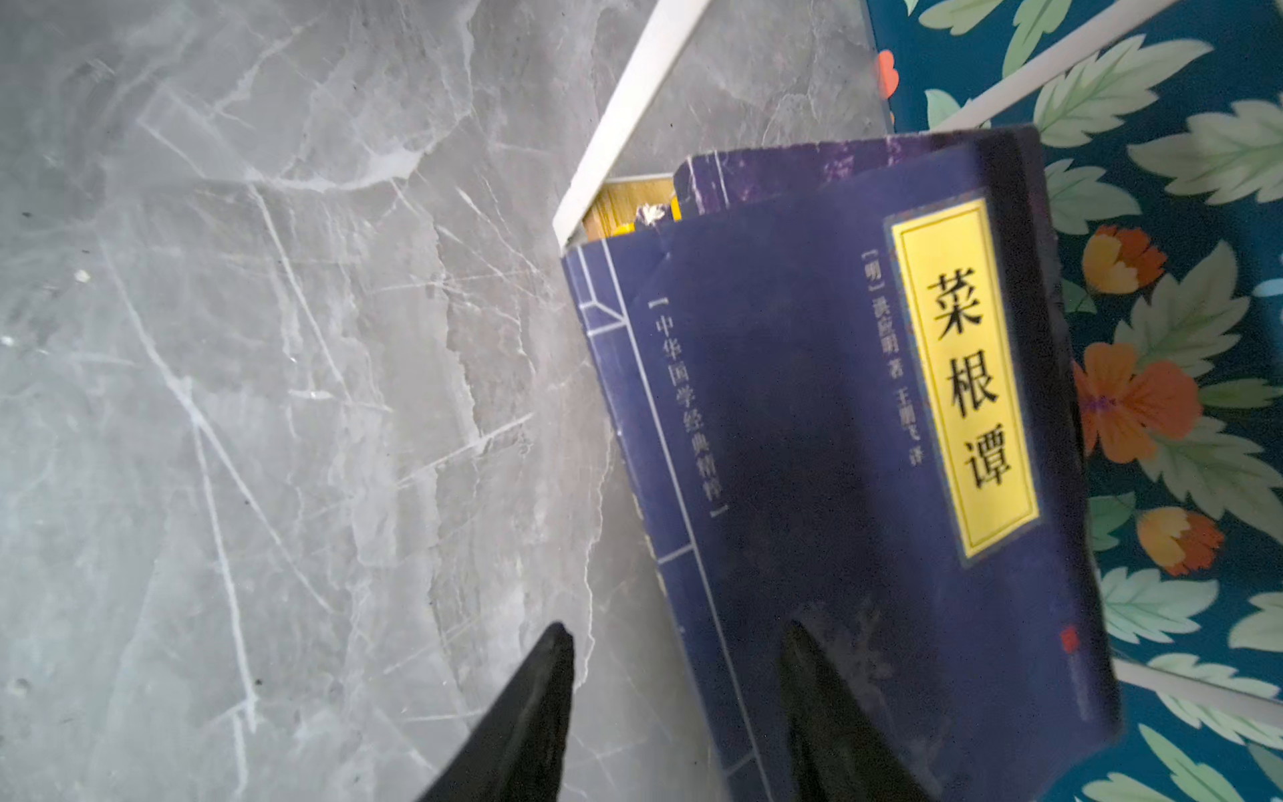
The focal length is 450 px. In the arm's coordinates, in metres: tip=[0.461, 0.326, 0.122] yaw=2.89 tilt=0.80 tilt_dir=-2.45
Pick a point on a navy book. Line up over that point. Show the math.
Navy book: pixel (826, 346)
Going straight down, the gripper lands at: (535, 559)
Gap right in the picture ≈ 0.040 m
Gap up in the picture ≈ 0.062 m
Picture right, in the arm's axes = (cos(yaw), sin(yaw)) = (cos(2.89), sin(2.89)) = (-0.969, 0.249)
Picture up, in the arm's axes = (-sin(yaw), cos(yaw)) = (-0.249, -0.969)
Move = gap right * picture right + gap up * picture up = 0.040 * (-0.969, 0.249) + 0.062 * (-0.249, -0.969) = (-0.054, -0.050) m
New position = tip + move = (0.461, 0.326) + (-0.054, -0.050) = (0.407, 0.276) m
Length of the move = sqrt((-0.054)^2 + (-0.050)^2) = 0.074 m
Already lined up (within 0.02 m)? 0.074 >= 0.02, so no
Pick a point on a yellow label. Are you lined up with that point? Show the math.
Yellow label: pixel (946, 260)
Going straight down, the gripper lands at: (535, 559)
Gap right in the picture ≈ 0.077 m
Gap up in the picture ≈ 0.087 m
Picture right, in the arm's axes = (cos(yaw), sin(yaw)) = (cos(2.89), sin(2.89)) = (-0.969, 0.249)
Picture up, in the arm's axes = (-sin(yaw), cos(yaw)) = (-0.249, -0.969)
Move = gap right * picture right + gap up * picture up = 0.077 * (-0.969, 0.249) + 0.087 * (-0.249, -0.969) = (-0.096, -0.065) m
New position = tip + move = (0.461, 0.326) + (-0.096, -0.065) = (0.365, 0.261) m
Length of the move = sqrt((-0.096)^2 + (-0.065)^2) = 0.116 m
Lined up (within 0.02 m)? 0.116 >= 0.02, so no
